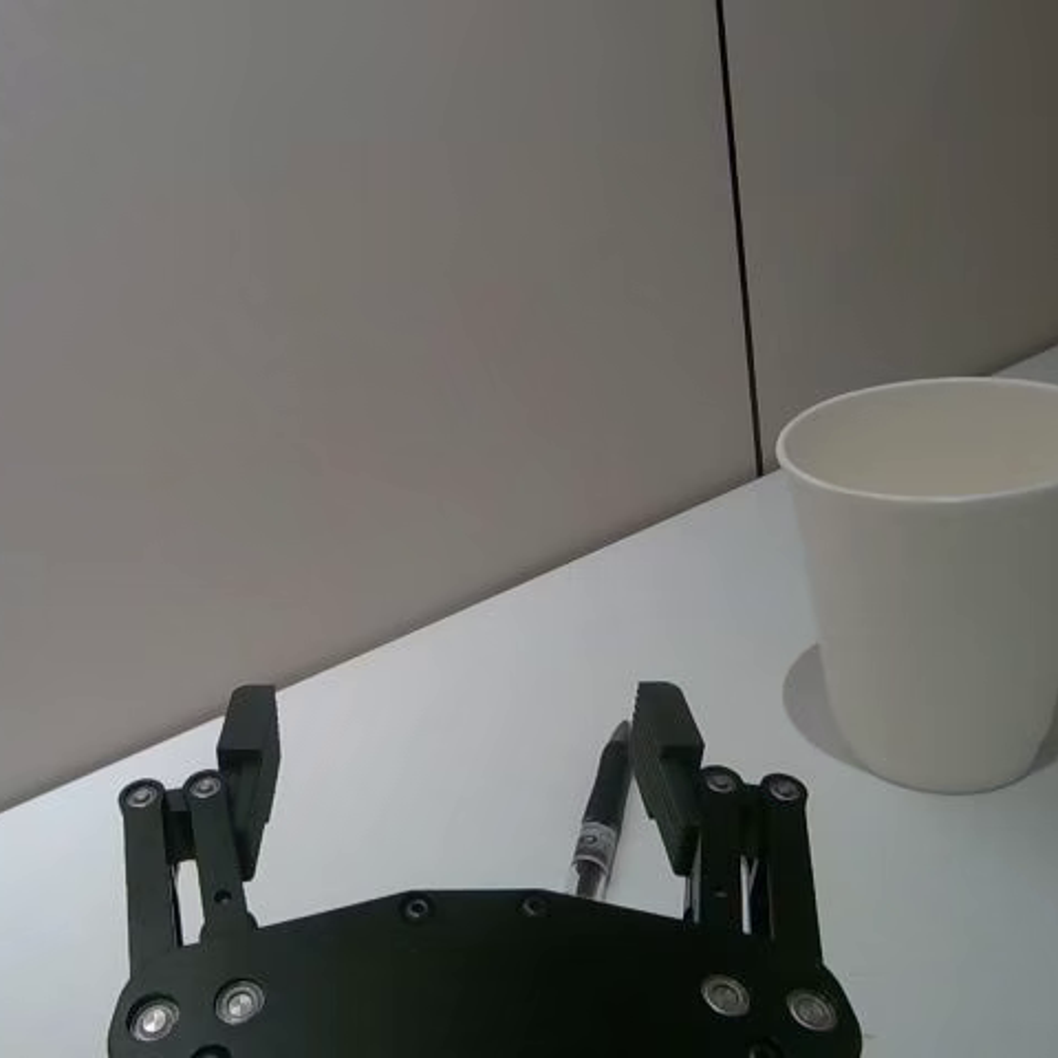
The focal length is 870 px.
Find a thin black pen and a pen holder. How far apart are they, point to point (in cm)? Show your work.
Thin black pen: pixel (602, 812), depth ≈ 29.2 cm
Pen holder: pixel (946, 585), depth ≈ 22.4 cm
Gap across the image ≈ 11.1 cm
Depth gap = 29.2 − 22.4 = 6.8 cm
Straight-line distance = √(gap across the image² + depth gap²) = √(11.1² + 6.8²) = 13.0 cm
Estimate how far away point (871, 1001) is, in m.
0.224
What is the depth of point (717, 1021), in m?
0.106
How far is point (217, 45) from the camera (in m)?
0.329
